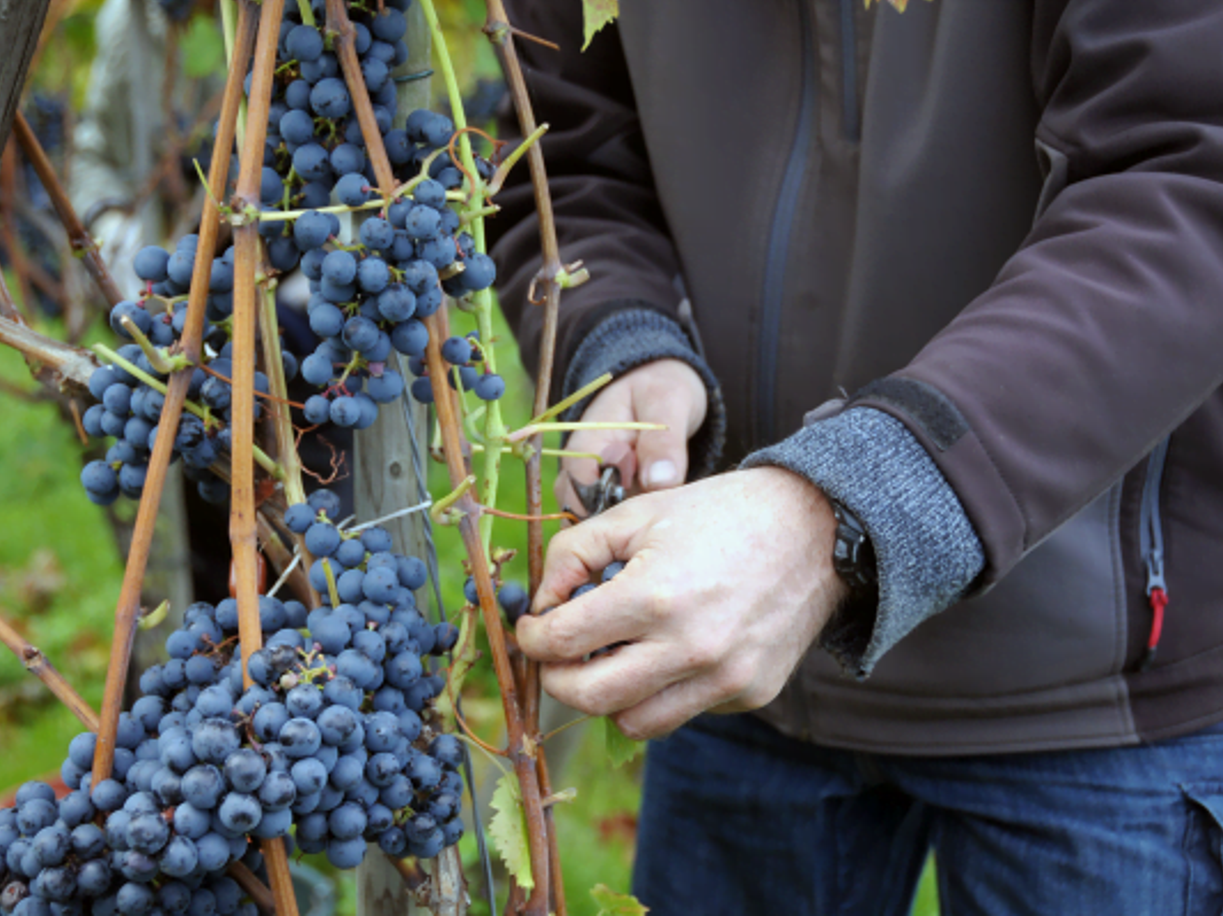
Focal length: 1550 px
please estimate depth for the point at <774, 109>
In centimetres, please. 82 centimeters
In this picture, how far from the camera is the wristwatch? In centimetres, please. 61 centimeters
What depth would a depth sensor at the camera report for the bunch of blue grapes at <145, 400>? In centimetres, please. 56 centimeters
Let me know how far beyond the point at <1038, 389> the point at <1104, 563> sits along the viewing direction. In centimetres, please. 14 centimeters
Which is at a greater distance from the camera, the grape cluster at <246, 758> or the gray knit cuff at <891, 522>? the gray knit cuff
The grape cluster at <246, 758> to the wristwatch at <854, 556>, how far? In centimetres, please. 25 centimeters
